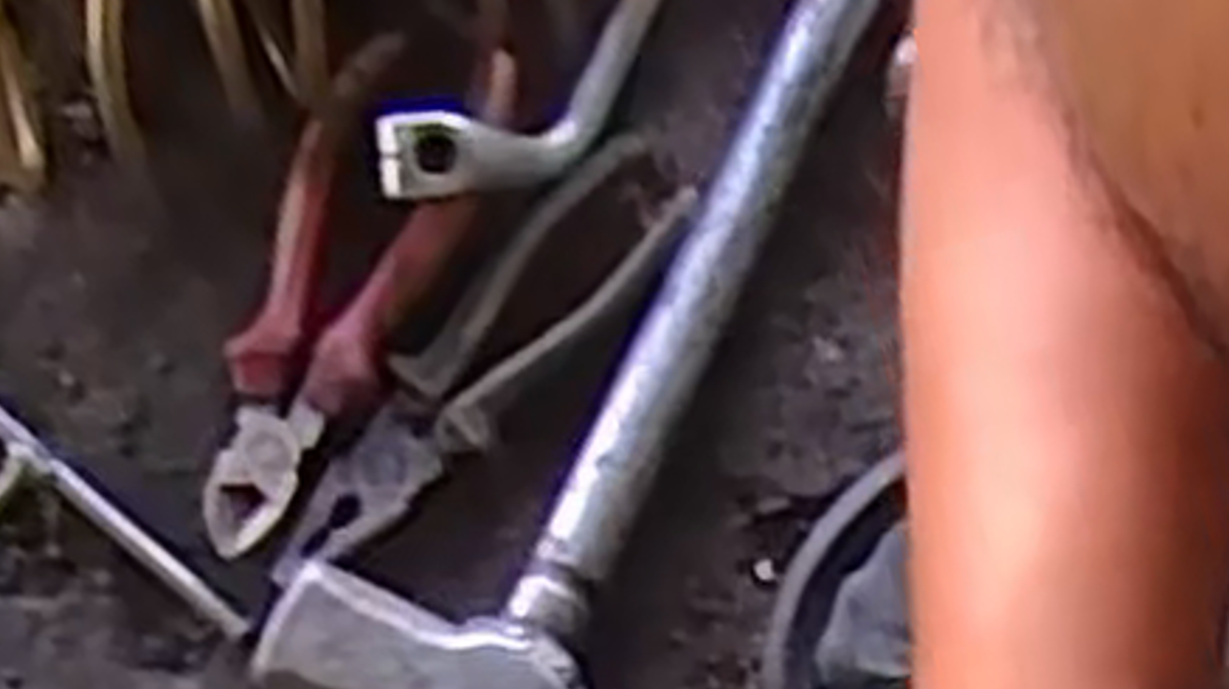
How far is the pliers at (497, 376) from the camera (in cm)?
67.7
